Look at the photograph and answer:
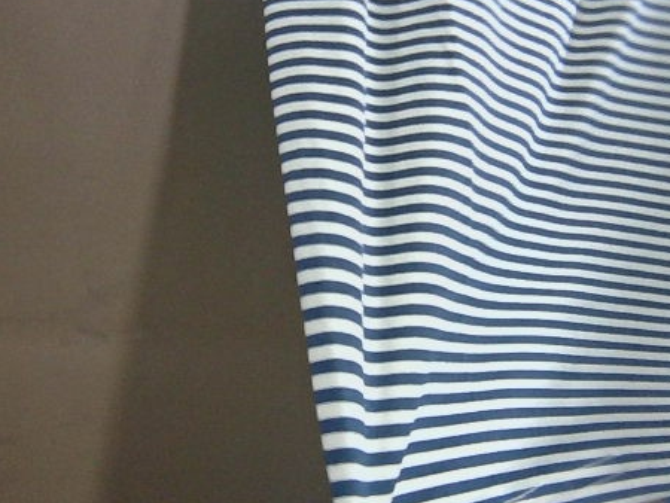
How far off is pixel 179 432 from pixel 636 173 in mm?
226

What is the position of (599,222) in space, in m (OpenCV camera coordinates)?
(0.113, -0.013, 0.302)

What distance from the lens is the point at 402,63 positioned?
26.6 cm

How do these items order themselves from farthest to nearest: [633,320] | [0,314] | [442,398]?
[633,320], [0,314], [442,398]

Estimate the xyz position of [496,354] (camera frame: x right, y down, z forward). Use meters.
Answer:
(0.061, 0.039, 0.265)

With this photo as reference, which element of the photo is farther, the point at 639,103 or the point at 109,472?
the point at 639,103

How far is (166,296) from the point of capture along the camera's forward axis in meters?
0.279

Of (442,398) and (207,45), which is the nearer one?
(442,398)

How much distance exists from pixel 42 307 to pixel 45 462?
0.061m

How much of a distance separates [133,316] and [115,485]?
0.224 feet

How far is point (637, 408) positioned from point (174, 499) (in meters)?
0.189

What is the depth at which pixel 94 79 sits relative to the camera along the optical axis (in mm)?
272

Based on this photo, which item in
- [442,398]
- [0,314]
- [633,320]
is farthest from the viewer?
[633,320]

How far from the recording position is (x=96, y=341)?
10.83 inches

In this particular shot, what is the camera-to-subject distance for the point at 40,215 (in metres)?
0.269

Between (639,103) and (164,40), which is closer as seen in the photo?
(164,40)

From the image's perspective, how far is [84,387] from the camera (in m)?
0.275

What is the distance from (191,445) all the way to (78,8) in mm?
183

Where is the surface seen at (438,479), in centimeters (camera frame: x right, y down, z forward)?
(3.2, 7.2, 22.3)

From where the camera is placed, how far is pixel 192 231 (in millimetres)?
280

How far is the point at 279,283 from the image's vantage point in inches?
11.31

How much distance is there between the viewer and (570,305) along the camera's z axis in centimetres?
28.9

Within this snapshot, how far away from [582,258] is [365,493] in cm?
16.7
